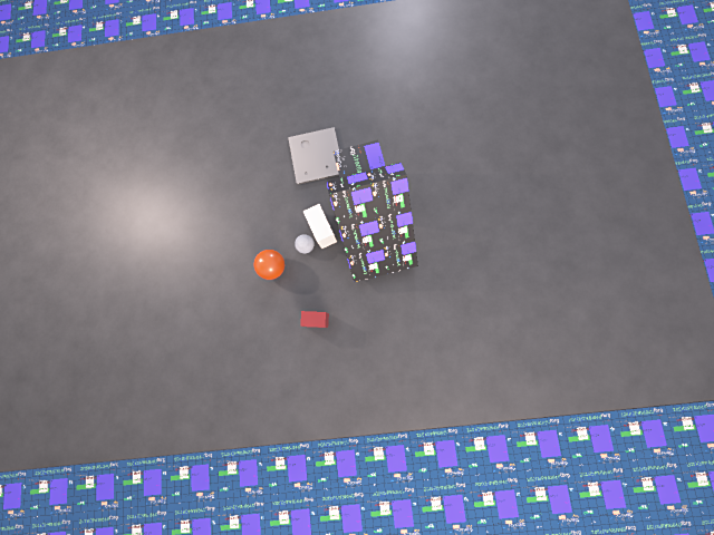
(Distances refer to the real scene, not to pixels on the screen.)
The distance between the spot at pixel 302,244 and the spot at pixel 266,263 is 3.5 inches.
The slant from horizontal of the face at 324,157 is 0°.
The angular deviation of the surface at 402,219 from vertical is 38°.
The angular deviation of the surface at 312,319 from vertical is 90°.
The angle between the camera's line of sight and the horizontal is 79°.
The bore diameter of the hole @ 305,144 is 0.8 inches.
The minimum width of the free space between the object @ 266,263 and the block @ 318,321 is 3.8 inches.
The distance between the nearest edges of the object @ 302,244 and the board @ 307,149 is 5.2 inches.
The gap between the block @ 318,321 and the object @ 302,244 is 5.2 inches.
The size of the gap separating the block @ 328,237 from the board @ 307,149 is 3.3 inches.
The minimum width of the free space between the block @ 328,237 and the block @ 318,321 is 5.8 inches.
